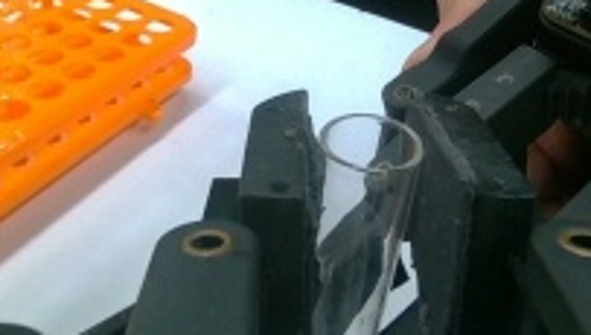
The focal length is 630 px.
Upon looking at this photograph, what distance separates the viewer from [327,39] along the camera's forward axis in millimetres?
487

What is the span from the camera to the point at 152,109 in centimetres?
36.1

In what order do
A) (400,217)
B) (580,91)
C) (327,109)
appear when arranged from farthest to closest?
(327,109)
(580,91)
(400,217)

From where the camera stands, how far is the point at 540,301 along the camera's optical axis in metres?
0.07

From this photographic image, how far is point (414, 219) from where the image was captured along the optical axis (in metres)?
0.10

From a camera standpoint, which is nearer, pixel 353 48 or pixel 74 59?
pixel 74 59

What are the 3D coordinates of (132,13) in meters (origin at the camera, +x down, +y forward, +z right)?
(-0.096, 0.388, -0.101)

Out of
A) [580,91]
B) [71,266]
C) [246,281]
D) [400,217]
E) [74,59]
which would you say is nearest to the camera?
[246,281]

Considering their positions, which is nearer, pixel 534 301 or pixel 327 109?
pixel 534 301

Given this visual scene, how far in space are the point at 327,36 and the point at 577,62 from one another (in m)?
0.37

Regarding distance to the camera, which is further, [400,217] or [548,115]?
[548,115]

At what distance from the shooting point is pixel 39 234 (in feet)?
0.98

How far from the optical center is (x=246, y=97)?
412mm

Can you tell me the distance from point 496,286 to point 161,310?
42mm

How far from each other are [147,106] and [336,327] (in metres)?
0.28

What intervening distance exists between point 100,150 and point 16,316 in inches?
4.47

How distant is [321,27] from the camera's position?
50.3 cm

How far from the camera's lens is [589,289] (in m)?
0.07

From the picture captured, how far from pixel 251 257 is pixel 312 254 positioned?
1.5 centimetres

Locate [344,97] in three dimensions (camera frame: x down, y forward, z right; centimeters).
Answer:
(-4.8, 42.7, 3.4)

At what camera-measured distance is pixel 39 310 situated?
0.882 feet

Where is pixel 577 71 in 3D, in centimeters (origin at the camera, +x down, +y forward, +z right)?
(-2.1, 13.4, 6.0)
